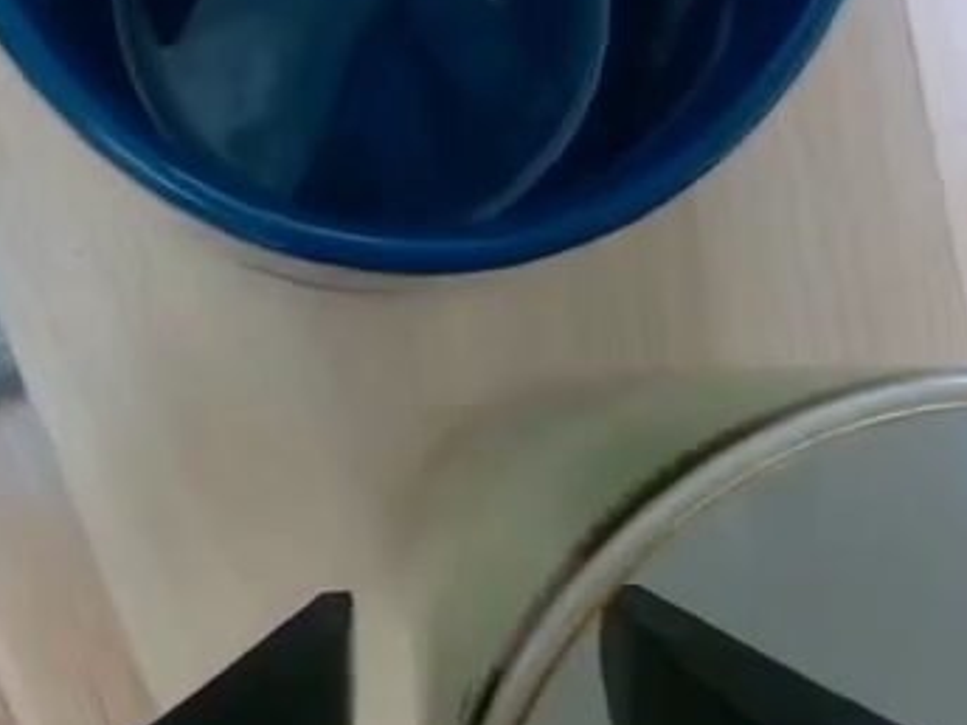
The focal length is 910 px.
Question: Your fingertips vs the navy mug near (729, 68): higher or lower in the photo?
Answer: lower

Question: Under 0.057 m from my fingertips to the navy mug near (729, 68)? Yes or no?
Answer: no

